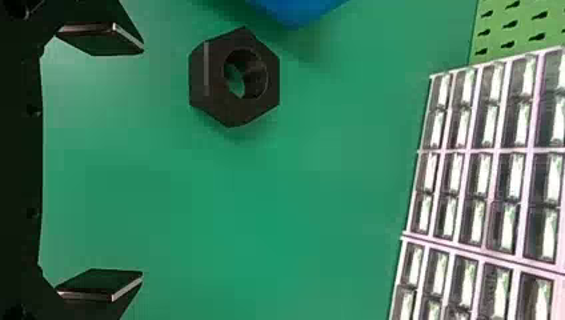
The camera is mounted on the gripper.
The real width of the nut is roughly 9 centimeters.
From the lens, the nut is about 28 centimeters away.
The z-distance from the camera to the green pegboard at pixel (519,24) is 62 centimeters.
